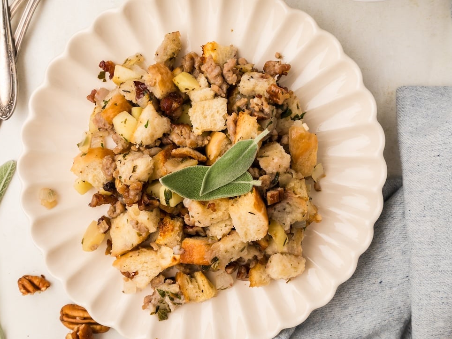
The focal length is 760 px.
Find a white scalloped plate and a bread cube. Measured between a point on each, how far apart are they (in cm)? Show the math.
White scalloped plate: pixel (325, 117), depth ≈ 43.9 cm
Bread cube: pixel (145, 264), depth ≈ 42.8 cm
Gap in the image plane ≈ 13.3 cm
Depth gap = 43.9 - 42.8 = 1.1 cm
Distance = √(gap in the image plane² + depth gap²) = √(13.3² + 1.1²) = 13.3 cm
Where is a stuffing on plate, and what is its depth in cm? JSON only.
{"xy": [189, 137], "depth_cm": 42.4}
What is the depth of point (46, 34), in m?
0.468
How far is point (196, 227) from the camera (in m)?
0.428
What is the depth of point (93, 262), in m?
0.453
